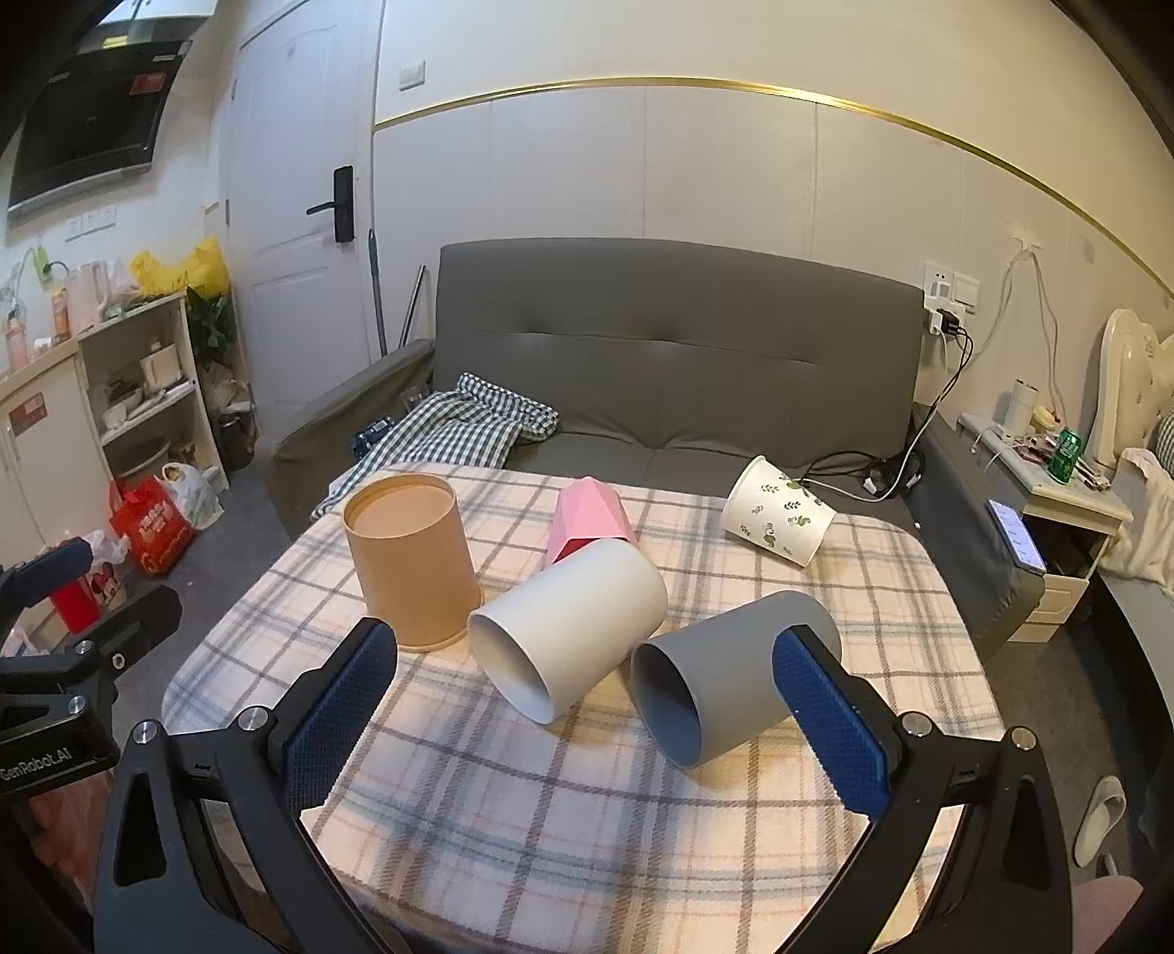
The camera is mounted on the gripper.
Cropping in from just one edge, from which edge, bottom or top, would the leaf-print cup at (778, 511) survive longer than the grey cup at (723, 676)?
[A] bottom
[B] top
A
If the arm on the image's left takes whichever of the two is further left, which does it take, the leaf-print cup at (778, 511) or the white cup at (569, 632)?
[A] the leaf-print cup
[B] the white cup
B
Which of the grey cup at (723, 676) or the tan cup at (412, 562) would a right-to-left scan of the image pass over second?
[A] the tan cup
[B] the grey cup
A
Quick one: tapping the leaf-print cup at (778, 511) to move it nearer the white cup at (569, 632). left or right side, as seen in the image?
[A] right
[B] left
A
